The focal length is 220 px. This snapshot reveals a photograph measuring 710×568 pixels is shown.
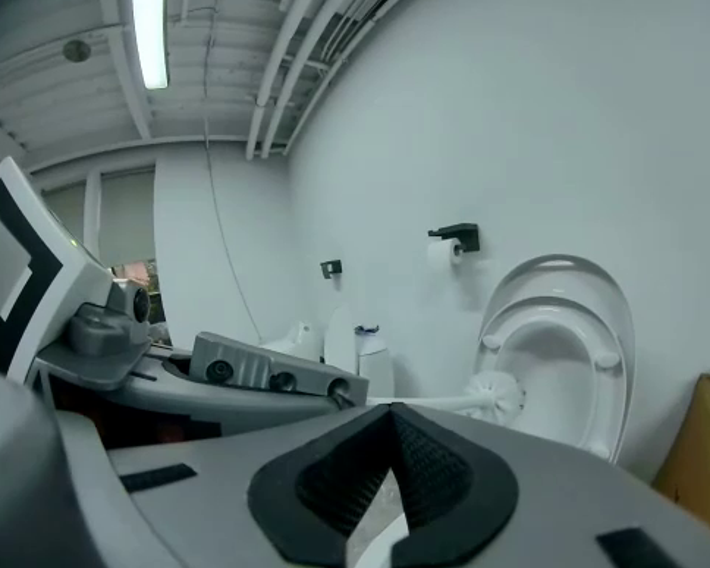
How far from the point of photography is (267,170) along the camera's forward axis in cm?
256.7

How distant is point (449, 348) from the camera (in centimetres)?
90.5

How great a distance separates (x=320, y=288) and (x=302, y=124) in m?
1.68

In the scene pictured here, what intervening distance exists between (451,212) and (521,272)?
1.535 ft

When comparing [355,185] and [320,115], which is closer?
[355,185]

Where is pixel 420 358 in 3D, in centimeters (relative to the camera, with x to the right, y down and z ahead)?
(33.6, 39.4, 108.3)

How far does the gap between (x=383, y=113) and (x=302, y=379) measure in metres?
1.38

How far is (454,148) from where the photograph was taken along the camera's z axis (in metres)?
0.74

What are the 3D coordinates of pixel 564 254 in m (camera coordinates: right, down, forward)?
(0.423, -0.067, 0.333)

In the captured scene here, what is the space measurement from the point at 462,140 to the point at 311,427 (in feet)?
3.15

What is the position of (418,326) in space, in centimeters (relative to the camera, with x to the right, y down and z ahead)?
(31.8, 21.4, 106.3)

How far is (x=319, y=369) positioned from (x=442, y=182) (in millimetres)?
922

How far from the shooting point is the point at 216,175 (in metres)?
2.31

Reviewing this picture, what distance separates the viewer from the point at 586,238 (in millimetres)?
405

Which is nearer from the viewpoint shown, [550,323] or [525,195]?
[550,323]

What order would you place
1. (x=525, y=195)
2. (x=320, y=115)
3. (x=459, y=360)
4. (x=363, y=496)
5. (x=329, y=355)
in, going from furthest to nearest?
(x=320, y=115) > (x=329, y=355) > (x=459, y=360) > (x=525, y=195) > (x=363, y=496)

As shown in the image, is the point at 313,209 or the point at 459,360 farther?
the point at 313,209

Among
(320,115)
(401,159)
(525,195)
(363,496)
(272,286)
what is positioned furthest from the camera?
(272,286)

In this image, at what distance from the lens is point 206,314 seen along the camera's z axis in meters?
2.24

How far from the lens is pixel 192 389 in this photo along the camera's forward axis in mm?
71

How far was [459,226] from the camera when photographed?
69.6 centimetres

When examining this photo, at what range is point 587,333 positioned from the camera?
25.9 cm

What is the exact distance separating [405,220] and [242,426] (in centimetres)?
107.7
